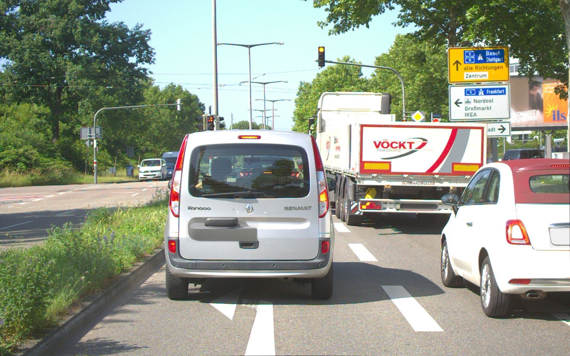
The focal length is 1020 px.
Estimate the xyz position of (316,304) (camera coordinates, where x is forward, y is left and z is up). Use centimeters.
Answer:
(1046, -34, -133)

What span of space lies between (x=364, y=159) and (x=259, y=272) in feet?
33.2

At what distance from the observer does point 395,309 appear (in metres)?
10.2

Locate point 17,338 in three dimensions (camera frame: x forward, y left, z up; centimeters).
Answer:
(748, 195, -120)

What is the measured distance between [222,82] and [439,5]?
11521 mm

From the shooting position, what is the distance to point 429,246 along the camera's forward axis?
681 inches

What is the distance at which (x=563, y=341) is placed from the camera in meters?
8.44

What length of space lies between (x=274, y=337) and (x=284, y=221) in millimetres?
1655

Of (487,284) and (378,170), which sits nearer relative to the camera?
(487,284)

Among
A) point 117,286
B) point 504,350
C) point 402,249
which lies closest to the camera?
point 504,350

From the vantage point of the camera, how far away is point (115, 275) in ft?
35.1

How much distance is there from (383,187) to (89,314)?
13.4 meters

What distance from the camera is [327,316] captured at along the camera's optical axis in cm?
974

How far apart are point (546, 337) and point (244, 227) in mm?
2994

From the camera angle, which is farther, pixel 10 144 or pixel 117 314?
pixel 10 144

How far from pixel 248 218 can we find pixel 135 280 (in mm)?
2200

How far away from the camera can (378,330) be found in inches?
353

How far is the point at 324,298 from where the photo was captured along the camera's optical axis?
1037 cm

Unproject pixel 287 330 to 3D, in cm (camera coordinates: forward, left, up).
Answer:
(886, -4, -135)

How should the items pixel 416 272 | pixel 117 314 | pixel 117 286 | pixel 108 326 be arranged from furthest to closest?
pixel 416 272, pixel 117 286, pixel 117 314, pixel 108 326

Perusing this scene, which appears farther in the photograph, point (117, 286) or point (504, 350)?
point (117, 286)

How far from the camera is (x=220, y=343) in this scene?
826 centimetres

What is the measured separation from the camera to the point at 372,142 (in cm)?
1989
